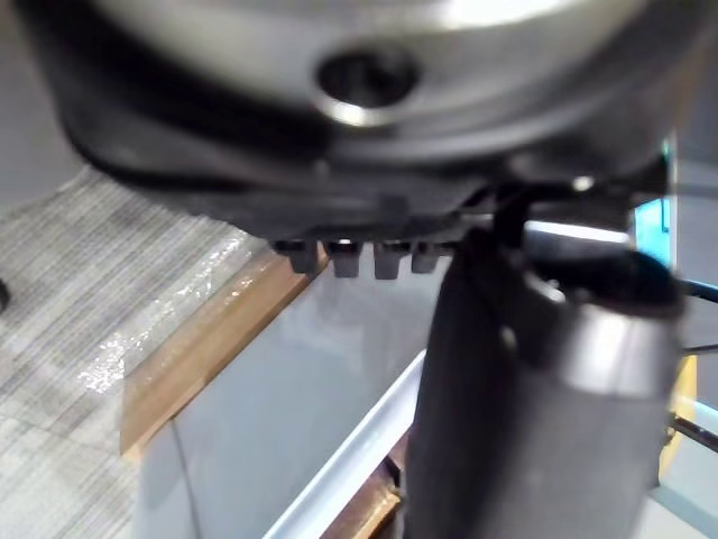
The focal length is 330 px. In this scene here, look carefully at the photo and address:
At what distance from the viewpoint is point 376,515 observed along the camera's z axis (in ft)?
0.993

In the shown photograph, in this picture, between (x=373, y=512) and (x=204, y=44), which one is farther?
(x=373, y=512)

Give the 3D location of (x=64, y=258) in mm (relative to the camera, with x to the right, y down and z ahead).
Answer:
(-520, -50, 558)

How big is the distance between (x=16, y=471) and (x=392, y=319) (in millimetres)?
856

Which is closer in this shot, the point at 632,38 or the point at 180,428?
the point at 632,38

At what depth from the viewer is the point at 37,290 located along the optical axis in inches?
21.84

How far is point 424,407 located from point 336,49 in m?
0.061

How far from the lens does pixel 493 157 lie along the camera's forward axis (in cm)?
4.7

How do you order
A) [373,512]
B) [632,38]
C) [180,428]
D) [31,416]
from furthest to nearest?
1. [31,416]
2. [180,428]
3. [373,512]
4. [632,38]

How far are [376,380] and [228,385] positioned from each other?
10.26 inches

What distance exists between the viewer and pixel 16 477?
0.649 m

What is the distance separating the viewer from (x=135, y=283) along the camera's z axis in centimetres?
63.1

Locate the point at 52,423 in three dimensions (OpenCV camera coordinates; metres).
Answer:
(-0.634, 0.266, 0.649)

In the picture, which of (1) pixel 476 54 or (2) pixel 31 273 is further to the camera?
(2) pixel 31 273

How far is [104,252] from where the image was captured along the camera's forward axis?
58.6cm

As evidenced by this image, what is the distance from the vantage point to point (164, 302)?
0.673m

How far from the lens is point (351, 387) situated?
1.081 feet

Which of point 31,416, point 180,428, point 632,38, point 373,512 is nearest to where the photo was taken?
point 632,38

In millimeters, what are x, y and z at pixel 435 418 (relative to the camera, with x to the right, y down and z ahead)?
(12, 25, 63)

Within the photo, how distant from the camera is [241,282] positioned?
0.646m

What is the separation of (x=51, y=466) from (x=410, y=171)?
3.291ft

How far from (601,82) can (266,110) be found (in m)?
0.041

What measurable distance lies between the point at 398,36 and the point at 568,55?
0.020 m
